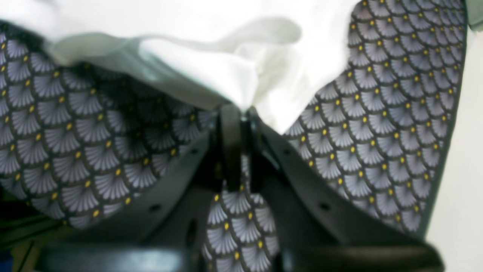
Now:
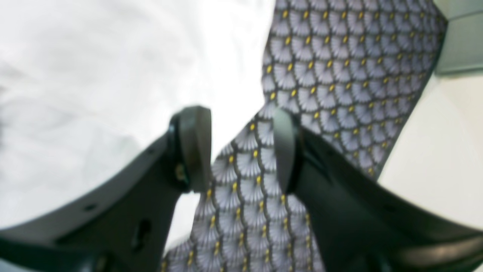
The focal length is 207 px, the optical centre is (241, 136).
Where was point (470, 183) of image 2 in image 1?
out of view
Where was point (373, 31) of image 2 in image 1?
[400, 13]
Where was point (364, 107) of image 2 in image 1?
[410, 76]
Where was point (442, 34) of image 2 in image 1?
out of view
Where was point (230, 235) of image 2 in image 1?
hidden
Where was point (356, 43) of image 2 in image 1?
[386, 24]
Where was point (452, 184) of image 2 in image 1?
out of view
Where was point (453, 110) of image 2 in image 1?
out of view
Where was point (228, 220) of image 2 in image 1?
hidden
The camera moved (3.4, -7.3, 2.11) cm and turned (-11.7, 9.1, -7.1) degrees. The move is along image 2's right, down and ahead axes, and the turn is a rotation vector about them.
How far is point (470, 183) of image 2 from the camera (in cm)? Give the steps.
Match in image 1: out of view, so can't triangulate
Estimated depth ≈ 36.5 cm
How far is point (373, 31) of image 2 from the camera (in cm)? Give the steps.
Match in image 1: (400, 13)
Lens distortion: small
Corrected for the turn = (400, 13) rotated by (11.7, -9.1, 7.1) degrees = (386, -13)
Shift in y = -13 - 31 = -44 px
Pixels from centre = -13 - 136 = -149 px
Depth = (focal length · move down - pixels from centre · move ahead) / shift = (207 · (-7.3) - (-149) · 2.11) / (-44) = (-1511.1 - (-314.39)) / (-44) = -1196.71 / (-44) = 27.2 cm
